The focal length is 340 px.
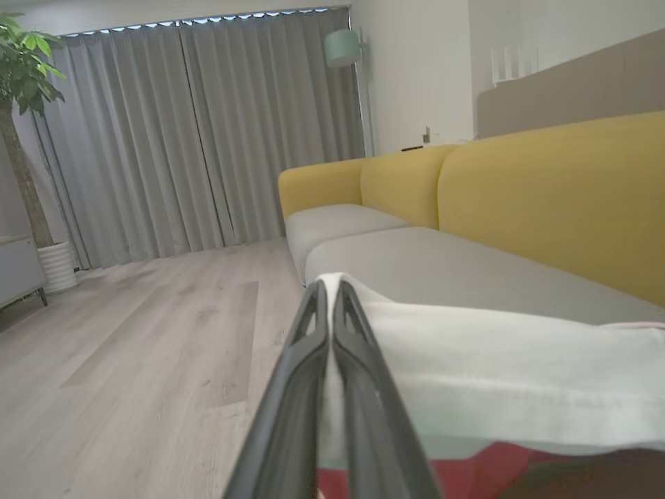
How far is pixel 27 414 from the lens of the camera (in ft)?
3.452

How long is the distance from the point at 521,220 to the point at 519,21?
118.8 cm

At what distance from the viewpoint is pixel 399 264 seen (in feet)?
3.066

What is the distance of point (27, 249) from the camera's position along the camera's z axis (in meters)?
2.079

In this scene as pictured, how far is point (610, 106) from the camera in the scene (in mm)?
995

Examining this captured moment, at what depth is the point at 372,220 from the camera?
5.616 ft

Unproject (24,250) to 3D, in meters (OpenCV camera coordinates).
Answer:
(-1.951, 0.004, 2.056)

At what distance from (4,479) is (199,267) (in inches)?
78.83

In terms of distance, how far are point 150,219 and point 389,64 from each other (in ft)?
8.197

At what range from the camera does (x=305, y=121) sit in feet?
10.886

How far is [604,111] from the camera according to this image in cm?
101.6

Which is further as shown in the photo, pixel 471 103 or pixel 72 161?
pixel 72 161

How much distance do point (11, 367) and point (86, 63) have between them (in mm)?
2694

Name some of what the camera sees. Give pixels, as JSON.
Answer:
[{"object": "garment", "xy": [509, 377]}]

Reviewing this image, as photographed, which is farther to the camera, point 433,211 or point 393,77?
point 393,77

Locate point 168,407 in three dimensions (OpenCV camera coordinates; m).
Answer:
(-0.510, 0.493, 1.015)

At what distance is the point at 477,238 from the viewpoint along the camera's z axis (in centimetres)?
120.4

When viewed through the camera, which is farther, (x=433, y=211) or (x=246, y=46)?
(x=246, y=46)
